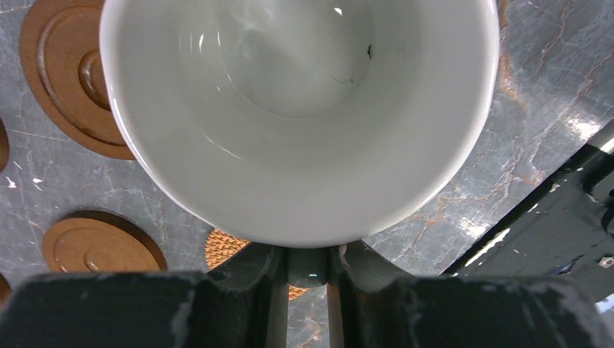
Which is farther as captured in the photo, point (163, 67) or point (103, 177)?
point (103, 177)

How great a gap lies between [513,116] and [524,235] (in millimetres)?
100

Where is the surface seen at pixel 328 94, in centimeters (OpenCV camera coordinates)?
(0.8, -3.9, 15.0)

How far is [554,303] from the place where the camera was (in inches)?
1.27

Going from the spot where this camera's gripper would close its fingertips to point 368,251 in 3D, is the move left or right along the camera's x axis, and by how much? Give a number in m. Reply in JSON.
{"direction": "right", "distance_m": 0.019}

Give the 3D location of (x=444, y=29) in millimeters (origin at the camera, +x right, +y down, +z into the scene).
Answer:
(34, -38, 81)

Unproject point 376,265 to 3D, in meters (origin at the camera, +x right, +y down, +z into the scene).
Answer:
(0.017, 0.024, 0.082)

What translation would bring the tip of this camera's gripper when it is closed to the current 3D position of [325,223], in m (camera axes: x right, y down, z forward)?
(0.006, -0.004, -0.053)

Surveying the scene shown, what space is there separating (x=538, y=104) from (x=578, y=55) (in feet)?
0.106

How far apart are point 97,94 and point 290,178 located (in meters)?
0.182

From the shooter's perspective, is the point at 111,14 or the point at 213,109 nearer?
the point at 111,14

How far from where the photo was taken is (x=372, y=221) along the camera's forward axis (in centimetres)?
9.2

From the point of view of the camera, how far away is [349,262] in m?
0.085

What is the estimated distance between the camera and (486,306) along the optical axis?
3.2cm

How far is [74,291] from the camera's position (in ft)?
0.109

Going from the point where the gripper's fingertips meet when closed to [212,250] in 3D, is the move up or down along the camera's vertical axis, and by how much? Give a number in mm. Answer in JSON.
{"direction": "down", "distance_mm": 46}

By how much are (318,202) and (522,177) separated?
7.44 inches

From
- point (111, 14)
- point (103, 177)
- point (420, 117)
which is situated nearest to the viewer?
point (111, 14)

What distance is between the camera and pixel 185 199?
0.090 metres

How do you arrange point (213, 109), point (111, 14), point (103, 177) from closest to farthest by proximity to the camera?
point (111, 14) → point (213, 109) → point (103, 177)

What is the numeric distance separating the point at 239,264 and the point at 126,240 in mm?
233

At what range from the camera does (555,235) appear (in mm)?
238

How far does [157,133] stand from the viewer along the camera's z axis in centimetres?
8.9

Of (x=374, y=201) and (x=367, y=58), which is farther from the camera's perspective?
(x=367, y=58)

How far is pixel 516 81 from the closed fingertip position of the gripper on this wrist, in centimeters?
15.5

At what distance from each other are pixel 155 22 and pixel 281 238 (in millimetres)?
72

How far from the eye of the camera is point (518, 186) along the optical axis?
0.732 feet
